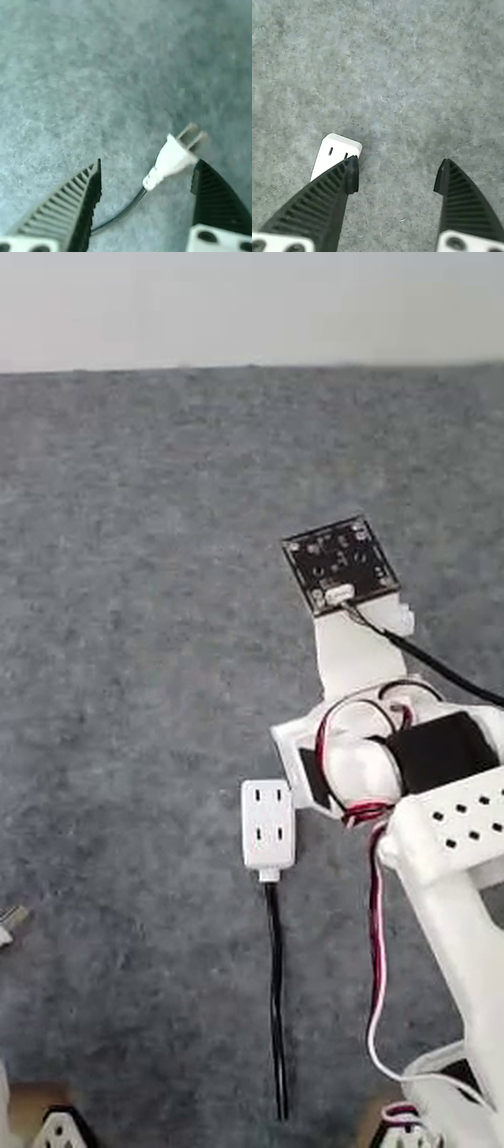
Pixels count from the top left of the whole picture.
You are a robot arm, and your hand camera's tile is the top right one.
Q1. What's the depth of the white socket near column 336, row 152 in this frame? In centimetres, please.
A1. 18 centimetres

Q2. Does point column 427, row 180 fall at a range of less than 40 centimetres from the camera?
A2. Yes

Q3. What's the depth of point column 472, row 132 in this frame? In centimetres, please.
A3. 20 centimetres

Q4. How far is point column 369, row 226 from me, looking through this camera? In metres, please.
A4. 0.20 metres

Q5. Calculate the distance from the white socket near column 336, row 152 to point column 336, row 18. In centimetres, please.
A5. 12 centimetres

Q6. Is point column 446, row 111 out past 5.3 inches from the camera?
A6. Yes

